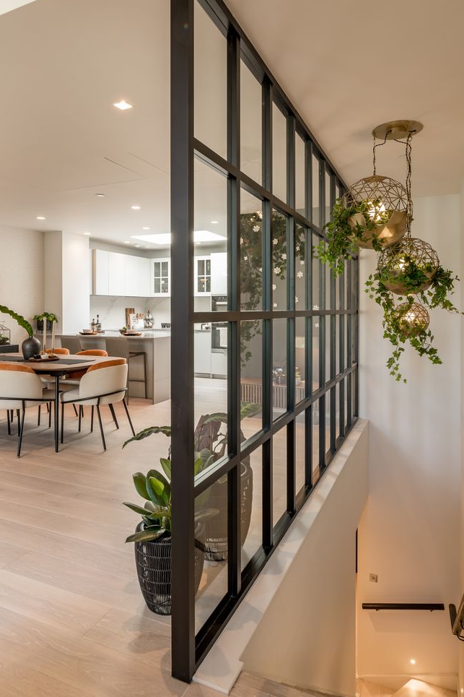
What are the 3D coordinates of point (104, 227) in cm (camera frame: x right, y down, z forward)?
(-179, -171, 669)

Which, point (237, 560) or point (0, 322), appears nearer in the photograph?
point (237, 560)

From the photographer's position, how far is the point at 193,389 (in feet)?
4.97

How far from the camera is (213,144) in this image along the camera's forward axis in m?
1.64

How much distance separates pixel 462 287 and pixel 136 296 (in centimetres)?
594

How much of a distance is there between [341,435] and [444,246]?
213 centimetres

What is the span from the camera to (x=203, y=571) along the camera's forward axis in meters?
1.68

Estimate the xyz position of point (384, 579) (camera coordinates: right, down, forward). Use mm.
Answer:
(1701, 2577, 5241)

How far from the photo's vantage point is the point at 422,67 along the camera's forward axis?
6.99 ft

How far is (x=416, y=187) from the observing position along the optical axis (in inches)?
168

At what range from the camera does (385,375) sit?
4.87m

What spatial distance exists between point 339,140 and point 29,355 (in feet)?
11.3

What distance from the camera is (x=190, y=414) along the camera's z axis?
1.50m

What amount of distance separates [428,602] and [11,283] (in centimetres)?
669

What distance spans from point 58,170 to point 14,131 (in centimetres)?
87

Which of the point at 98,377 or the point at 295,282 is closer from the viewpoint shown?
the point at 295,282

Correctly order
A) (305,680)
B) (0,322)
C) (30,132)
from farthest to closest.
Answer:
1. (0,322)
2. (30,132)
3. (305,680)

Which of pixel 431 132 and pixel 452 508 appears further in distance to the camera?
pixel 452 508

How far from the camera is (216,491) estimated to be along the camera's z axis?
171 cm

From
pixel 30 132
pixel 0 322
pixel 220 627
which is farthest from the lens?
pixel 0 322

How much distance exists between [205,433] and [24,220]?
5624 millimetres

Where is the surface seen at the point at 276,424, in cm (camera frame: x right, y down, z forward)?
(22, 37, 232)

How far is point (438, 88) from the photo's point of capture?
233 cm
